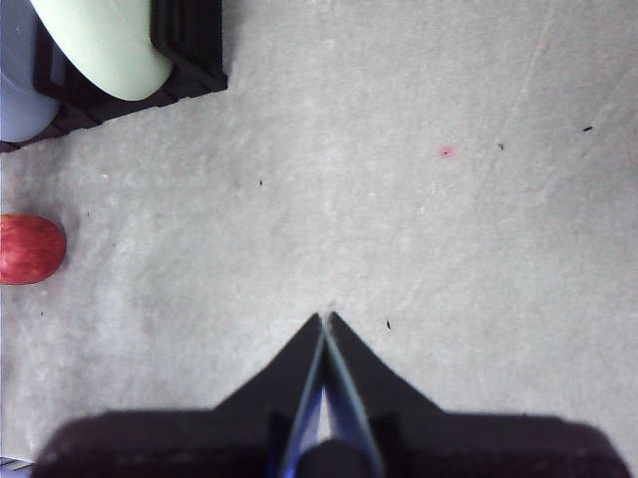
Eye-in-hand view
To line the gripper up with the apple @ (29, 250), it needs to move 11.4 in left.
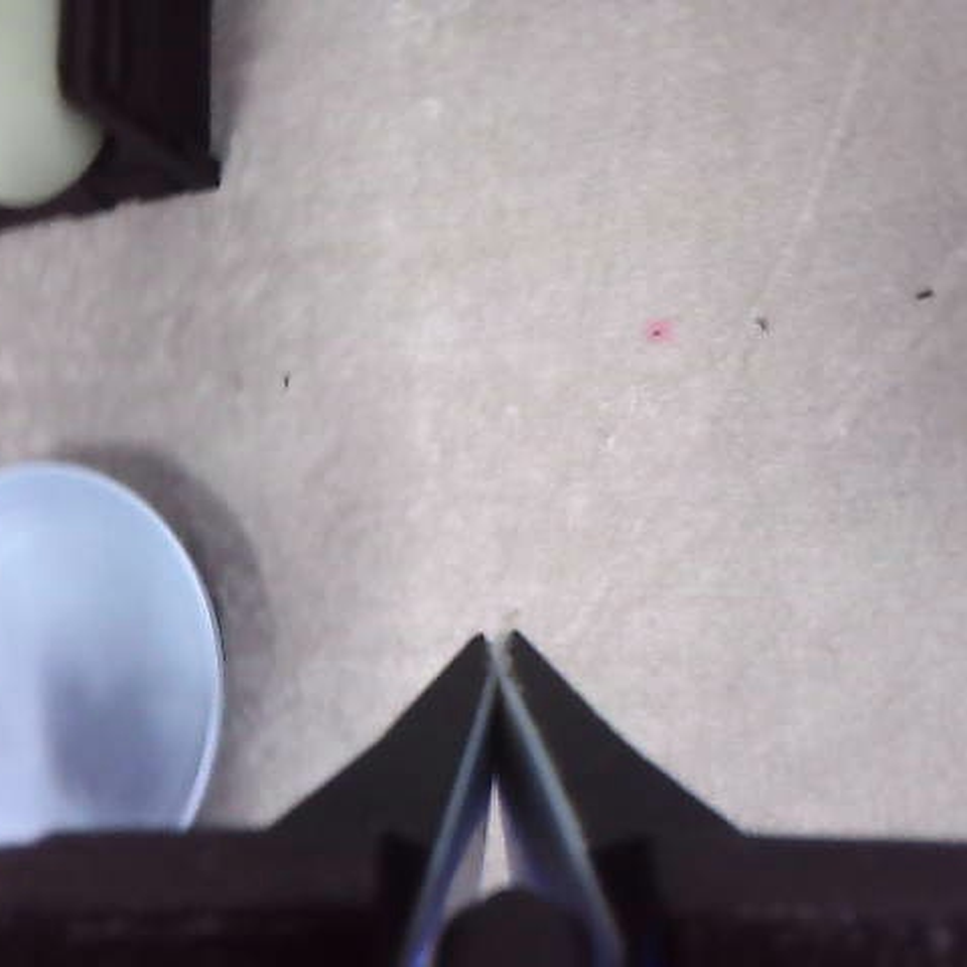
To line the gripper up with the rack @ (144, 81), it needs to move 5.9 in left.
